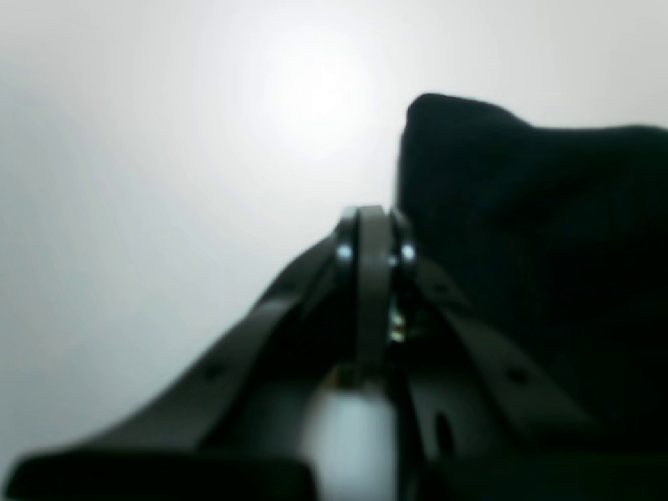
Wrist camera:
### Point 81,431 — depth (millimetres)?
117 millimetres.

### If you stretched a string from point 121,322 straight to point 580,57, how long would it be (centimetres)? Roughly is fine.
17 centimetres.

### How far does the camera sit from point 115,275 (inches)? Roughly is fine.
5 inches.

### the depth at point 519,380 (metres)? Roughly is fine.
0.06 metres.

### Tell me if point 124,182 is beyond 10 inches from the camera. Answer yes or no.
No.

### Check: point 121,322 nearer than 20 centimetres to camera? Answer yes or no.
Yes.

